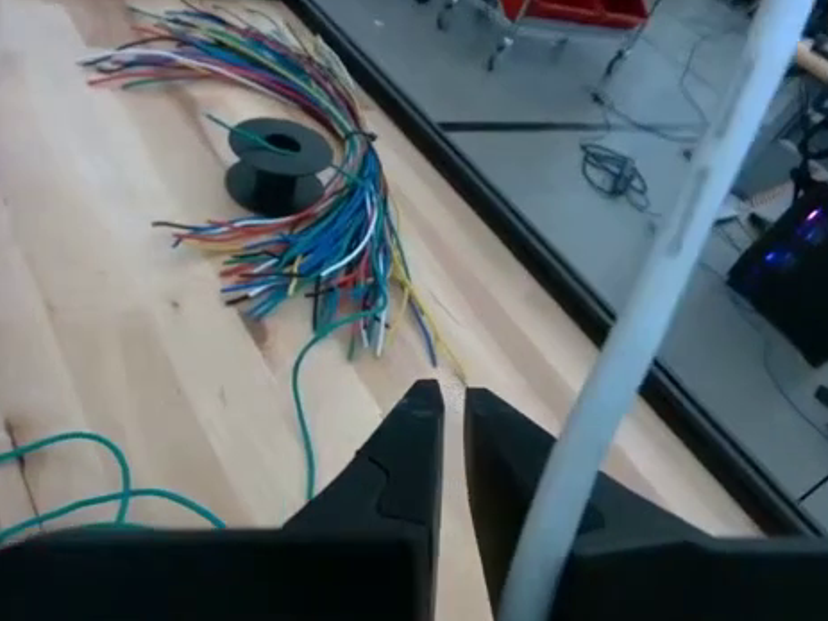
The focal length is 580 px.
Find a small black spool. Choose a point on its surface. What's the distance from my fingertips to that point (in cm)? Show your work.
Where the fingertips would meet: pixel (456, 407), depth: about 10.9 cm
Small black spool: pixel (276, 188), depth: about 37.3 cm
Ahead = object depth - fingertip depth = 37.3 - 10.9 = 26.4 cm
Right of the fingertips: about -9.1 cm
Down from the fingertips: about -9.6 cm
Distance = sqrt(ahead^2 + right^2 + down^2) = sqrt(26.4^2 + (-9.1)^2 + (-9.6)^2) = 29.5 cm
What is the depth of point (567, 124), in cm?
274.6
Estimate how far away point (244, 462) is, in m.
0.259
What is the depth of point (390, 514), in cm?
6.0
